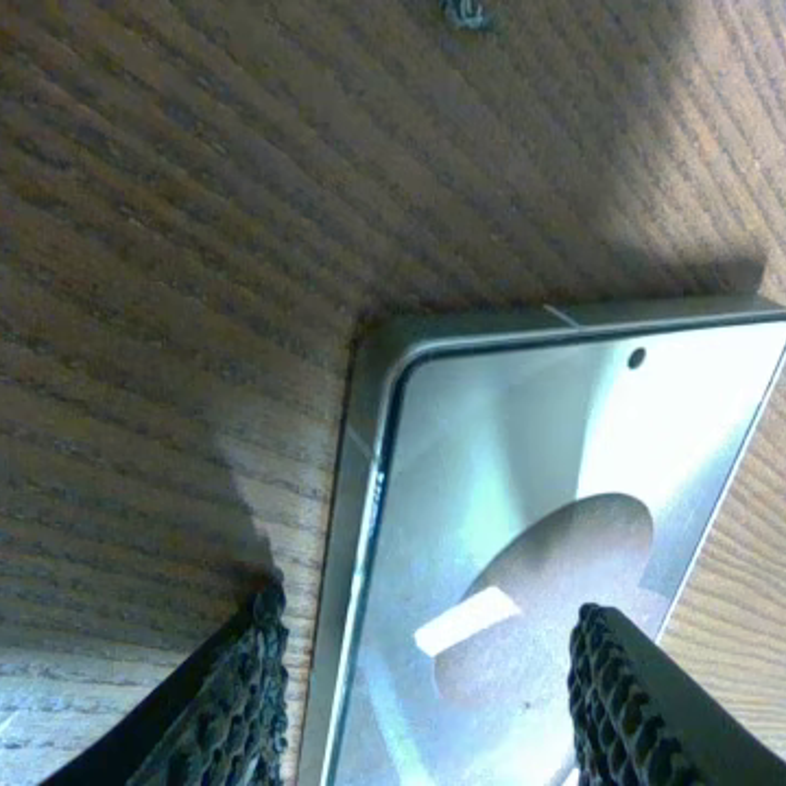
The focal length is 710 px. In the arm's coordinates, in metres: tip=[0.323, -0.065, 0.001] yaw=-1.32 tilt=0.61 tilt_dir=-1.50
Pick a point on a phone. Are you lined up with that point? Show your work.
Phone: pixel (555, 470)
Going straight down, the gripper lands at: (414, 615)
Gap right in the image ≈ 0.023 m
Gap up in the image ≈ 0.017 m
Image right, in the arm's axes = (cos(yaw), sin(yaw)) = (cos(-1.32), sin(-1.32)) = (0.248, -0.969)
Image up, in the arm's axes = (-sin(yaw), cos(yaw)) = (0.969, 0.248)
Move = gap right * image right + gap up * image up = 0.023 * (0.248, -0.969) + 0.017 * (0.969, 0.248) = (0.022, -0.018) m
Goal = tip + move = (0.323, -0.065) + (0.022, -0.018) = (0.345, -0.083) m
Distance to move = sqrt(0.022^2 + (-0.018)^2) = 0.028 m
Lined up (within 0.02 m)? 0.028 >= 0.02, so no
